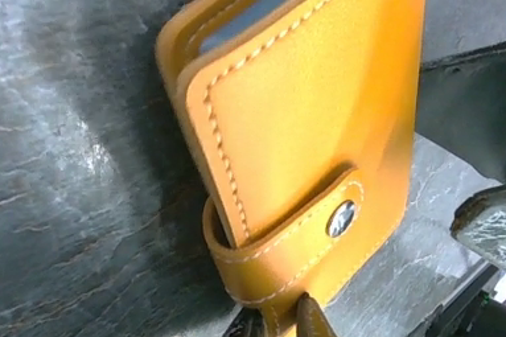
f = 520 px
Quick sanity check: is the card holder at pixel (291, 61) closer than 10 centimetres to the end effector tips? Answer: yes
